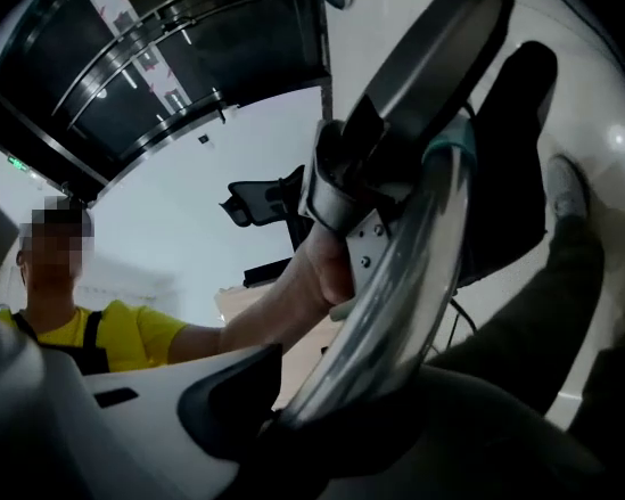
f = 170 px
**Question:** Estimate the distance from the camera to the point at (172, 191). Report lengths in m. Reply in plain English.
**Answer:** Close to 1.52 m.

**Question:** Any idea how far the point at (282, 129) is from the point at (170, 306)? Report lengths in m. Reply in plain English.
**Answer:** About 3.58 m apart.

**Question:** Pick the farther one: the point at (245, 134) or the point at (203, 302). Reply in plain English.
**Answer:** The point at (203, 302) is farther.

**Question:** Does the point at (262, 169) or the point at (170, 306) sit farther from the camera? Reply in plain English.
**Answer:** Probably the point at (170, 306).

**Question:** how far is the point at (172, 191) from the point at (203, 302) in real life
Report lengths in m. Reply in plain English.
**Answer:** Straight line: 1.97 m.

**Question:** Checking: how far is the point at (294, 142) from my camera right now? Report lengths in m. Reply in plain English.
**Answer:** About 1.49 m.

